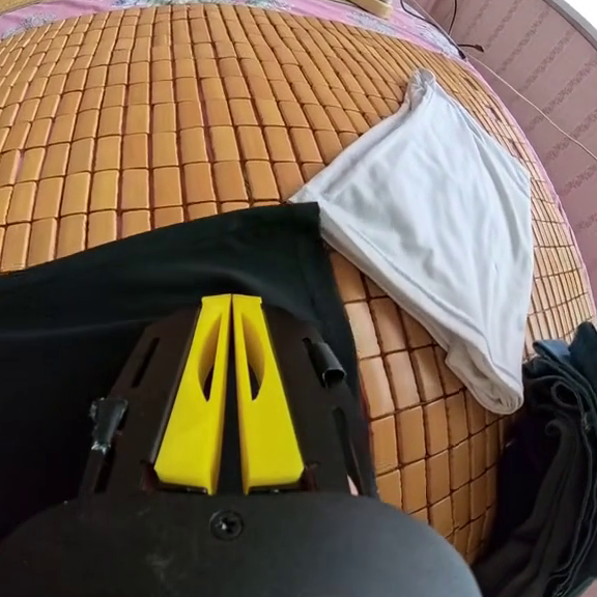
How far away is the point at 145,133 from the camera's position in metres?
0.204

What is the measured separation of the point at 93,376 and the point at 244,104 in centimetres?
26.7

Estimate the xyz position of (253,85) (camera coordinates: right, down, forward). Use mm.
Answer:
(-36, -221, 254)

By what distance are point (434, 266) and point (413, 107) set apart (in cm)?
20.5

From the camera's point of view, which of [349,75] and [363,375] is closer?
[363,375]

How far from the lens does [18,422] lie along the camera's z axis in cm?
11.0

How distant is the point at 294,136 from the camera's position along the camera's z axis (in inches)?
9.61

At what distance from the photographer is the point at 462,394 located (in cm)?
22.1

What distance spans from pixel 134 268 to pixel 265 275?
3.44 inches

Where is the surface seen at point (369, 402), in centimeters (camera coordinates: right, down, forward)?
(5.1, 7.0, 19.4)

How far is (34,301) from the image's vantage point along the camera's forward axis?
133 mm

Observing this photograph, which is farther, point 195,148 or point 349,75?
point 349,75

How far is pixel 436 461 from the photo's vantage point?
0.199 metres

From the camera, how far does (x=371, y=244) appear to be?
0.219 metres

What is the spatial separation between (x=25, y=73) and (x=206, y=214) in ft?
1.100

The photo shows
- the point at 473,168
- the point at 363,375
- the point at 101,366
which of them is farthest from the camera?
the point at 473,168

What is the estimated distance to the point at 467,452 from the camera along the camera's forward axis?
8.30 inches

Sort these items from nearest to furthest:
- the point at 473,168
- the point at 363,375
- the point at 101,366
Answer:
the point at 101,366 → the point at 363,375 → the point at 473,168

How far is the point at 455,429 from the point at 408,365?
0.240ft

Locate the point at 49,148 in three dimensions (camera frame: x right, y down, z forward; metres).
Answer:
(-0.210, -0.136, 0.170)

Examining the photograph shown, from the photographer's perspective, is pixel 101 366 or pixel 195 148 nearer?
pixel 101 366

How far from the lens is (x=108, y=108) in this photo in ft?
0.654

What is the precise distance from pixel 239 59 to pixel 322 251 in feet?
0.847
